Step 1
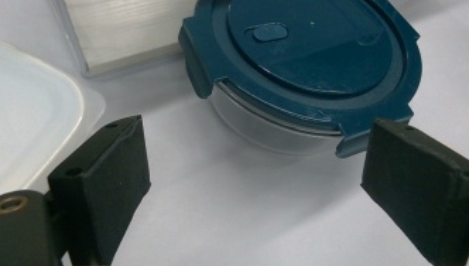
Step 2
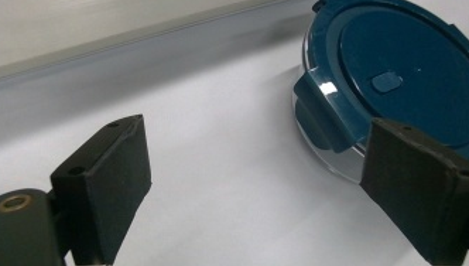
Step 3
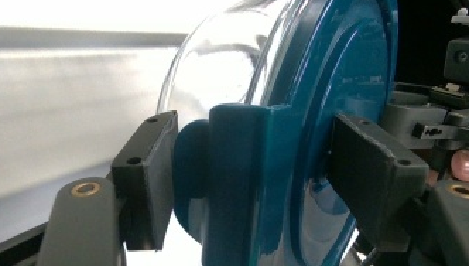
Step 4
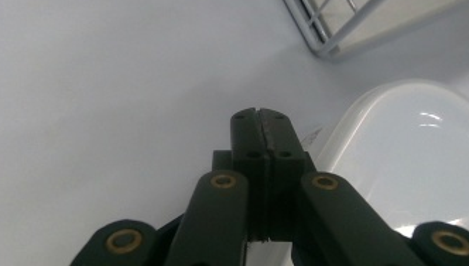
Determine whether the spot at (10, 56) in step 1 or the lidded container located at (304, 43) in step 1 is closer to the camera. lidded container located at (304, 43) in step 1
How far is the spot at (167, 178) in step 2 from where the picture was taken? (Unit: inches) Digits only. 7.7
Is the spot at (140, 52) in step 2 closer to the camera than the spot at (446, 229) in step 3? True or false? False
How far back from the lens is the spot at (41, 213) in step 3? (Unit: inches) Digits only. 10.5
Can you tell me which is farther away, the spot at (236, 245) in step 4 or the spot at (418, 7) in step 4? spot at (418, 7) in step 4
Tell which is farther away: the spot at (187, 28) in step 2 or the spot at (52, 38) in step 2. spot at (187, 28) in step 2
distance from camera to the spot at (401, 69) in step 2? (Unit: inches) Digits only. 7.6
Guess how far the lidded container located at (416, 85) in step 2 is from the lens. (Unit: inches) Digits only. 7.5
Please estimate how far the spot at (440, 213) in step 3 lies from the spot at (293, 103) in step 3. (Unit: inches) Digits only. 1.8
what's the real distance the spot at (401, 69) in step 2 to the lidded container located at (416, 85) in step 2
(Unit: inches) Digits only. 0.5
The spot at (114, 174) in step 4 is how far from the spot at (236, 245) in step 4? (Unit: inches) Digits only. 3.6
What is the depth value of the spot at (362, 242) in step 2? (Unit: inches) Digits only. 8.2
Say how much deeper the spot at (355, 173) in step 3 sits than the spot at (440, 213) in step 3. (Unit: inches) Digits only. 1.2
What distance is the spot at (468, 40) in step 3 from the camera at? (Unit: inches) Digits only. 8.9
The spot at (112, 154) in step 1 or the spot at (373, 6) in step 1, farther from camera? spot at (373, 6) in step 1
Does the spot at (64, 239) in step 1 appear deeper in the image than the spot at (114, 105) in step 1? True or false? False
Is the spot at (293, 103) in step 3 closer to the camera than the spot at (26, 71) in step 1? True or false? True
